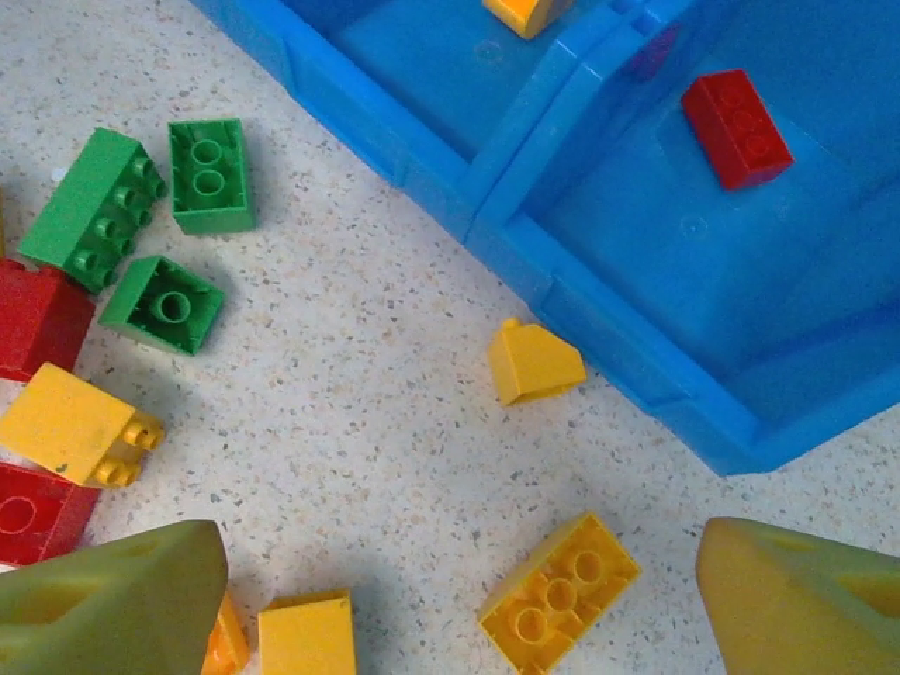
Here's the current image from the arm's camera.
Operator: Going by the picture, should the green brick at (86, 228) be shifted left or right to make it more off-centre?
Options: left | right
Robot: left
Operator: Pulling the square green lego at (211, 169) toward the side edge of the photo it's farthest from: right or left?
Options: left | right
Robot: right
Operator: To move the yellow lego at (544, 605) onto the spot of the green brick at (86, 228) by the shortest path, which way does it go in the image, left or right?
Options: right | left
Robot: left
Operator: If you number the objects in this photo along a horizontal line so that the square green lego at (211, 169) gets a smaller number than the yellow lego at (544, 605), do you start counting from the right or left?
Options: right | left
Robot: left
